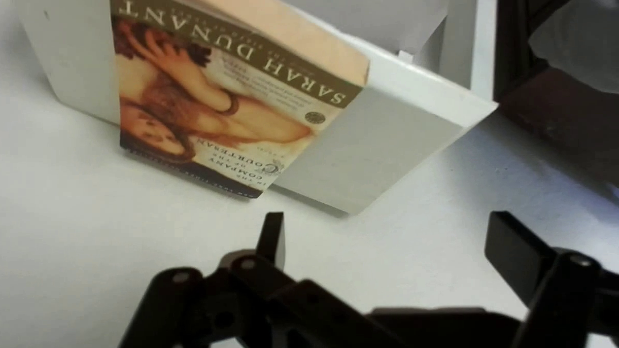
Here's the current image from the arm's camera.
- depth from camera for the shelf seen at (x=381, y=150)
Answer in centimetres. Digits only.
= 29.8
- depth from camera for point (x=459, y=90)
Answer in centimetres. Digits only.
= 24.6
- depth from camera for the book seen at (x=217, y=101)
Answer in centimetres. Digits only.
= 24.2
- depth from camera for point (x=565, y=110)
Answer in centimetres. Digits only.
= 51.4
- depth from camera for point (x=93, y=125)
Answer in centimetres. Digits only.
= 36.3
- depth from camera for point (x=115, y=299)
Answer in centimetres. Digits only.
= 31.0
